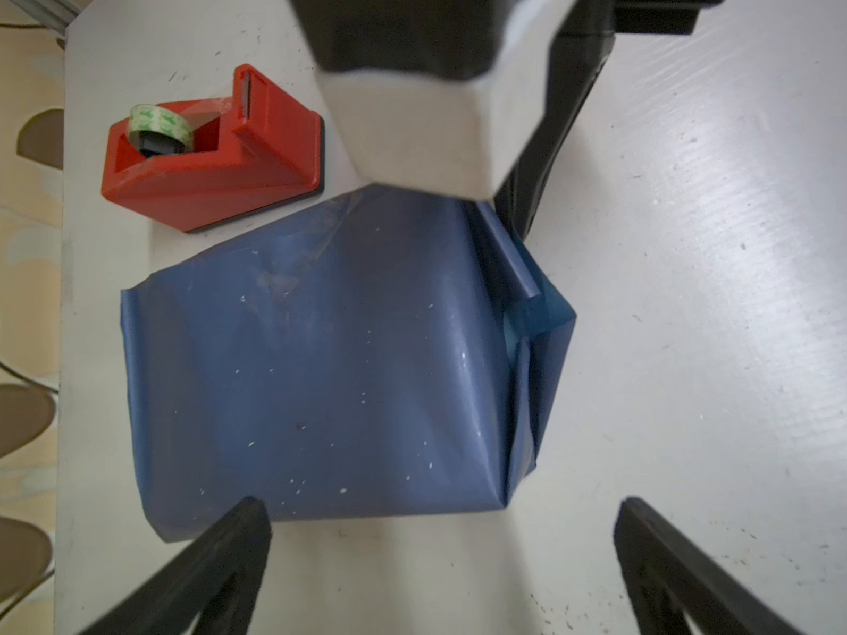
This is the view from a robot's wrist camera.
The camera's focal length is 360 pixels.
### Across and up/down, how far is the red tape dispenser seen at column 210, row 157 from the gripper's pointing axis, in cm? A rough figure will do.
The sideways and vertical offset from the gripper's axis to the red tape dispenser seen at column 210, row 157 is 16 centimetres left and 7 centimetres up.

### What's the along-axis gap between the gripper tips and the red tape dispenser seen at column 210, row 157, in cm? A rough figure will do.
Around 20 centimetres to go.

